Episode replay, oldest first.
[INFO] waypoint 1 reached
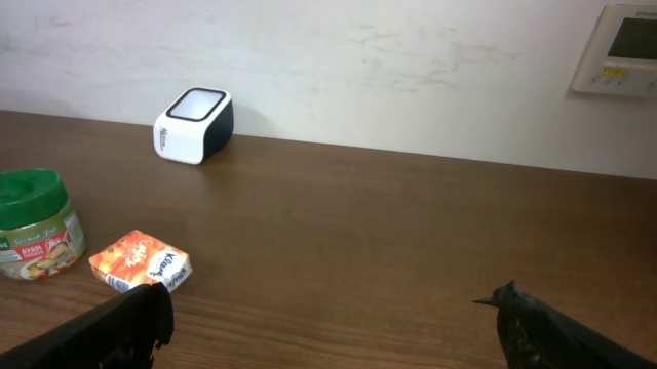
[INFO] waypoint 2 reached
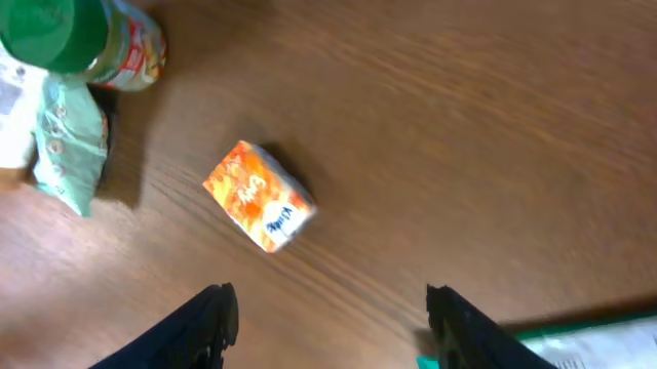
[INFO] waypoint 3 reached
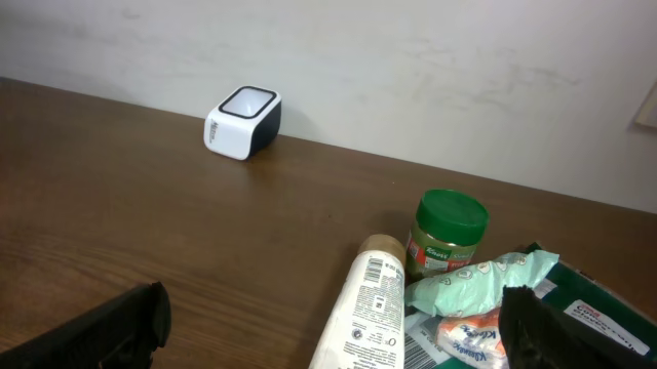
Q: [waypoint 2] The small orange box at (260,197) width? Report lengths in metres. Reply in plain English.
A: Width-wise, the small orange box at (260,197) comes in at 0.055 m.
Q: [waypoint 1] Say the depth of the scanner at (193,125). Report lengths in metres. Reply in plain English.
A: Judging by eye, the scanner at (193,125) is 0.502 m from the camera.
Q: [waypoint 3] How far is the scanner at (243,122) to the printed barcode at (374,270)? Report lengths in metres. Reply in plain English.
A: From the scanner at (243,122) to the printed barcode at (374,270) it is 0.329 m.
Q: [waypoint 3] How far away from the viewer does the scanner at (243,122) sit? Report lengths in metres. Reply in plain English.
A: The range from the camera to the scanner at (243,122) is 0.514 m.
